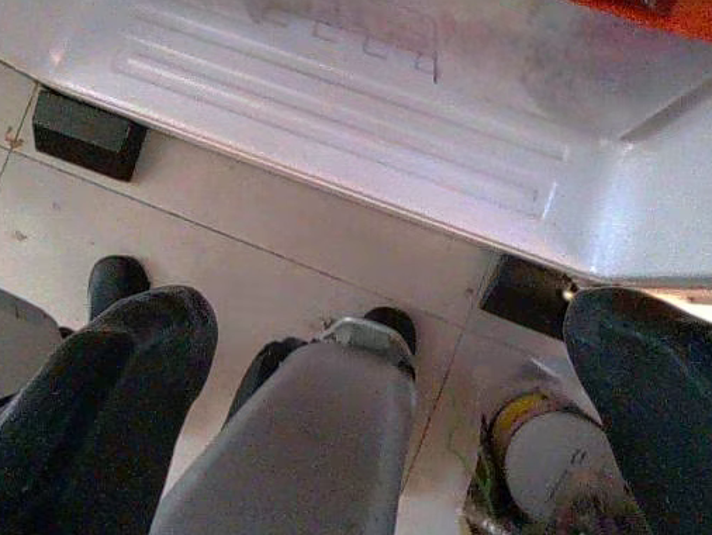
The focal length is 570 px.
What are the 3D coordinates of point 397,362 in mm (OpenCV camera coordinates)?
(20, 44, 273)

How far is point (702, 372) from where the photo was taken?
0.069m

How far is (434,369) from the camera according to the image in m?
0.618

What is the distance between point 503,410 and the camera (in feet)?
1.815

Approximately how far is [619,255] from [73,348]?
43.0 centimetres

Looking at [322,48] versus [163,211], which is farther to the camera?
[163,211]

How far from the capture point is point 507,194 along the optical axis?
0.475 m

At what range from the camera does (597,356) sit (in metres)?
0.093

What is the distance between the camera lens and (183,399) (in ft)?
0.321

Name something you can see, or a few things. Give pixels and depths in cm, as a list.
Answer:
- floor (99, 220): 64.8 cm

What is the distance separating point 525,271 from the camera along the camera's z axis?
55.3 centimetres

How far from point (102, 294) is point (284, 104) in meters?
0.305

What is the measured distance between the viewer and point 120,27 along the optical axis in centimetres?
52.6

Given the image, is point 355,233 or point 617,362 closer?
point 617,362

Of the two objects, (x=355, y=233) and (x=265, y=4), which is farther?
(x=355, y=233)

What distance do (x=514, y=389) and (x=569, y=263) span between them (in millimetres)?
184

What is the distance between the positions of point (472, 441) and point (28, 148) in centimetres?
59.2

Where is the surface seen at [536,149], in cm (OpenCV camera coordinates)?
(14.9, -9.7, 46.6)
